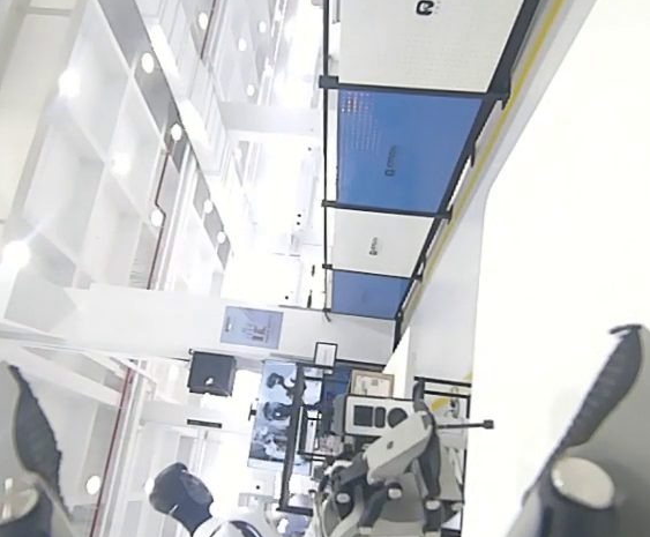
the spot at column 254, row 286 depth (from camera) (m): 6.10
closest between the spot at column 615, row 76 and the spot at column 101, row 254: spot at column 615, row 76
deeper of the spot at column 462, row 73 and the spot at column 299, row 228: spot at column 299, row 228
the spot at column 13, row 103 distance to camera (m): 6.34
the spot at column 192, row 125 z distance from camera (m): 6.89
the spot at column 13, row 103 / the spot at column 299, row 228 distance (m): 3.76
